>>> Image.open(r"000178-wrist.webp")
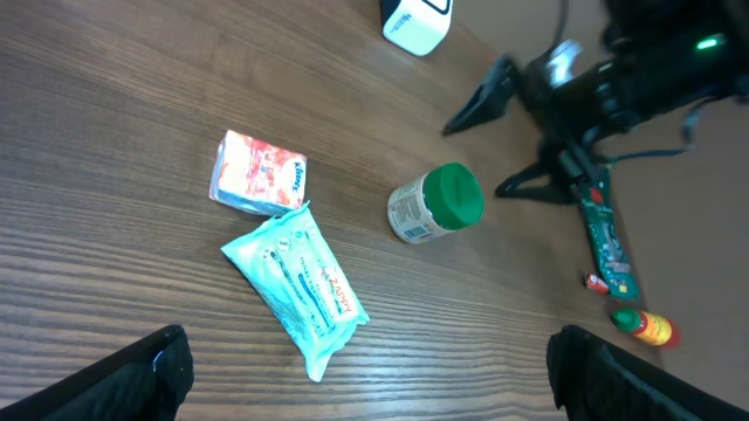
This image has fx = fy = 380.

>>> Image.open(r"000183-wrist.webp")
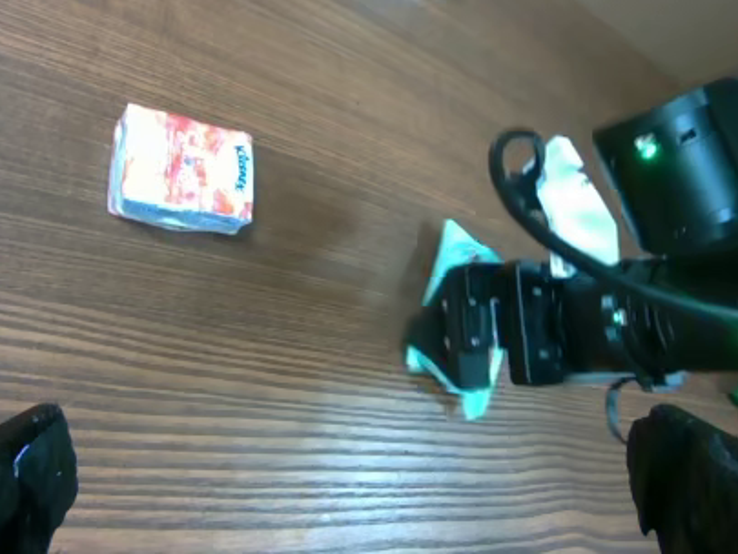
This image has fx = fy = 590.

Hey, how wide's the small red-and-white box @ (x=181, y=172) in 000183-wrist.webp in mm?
73
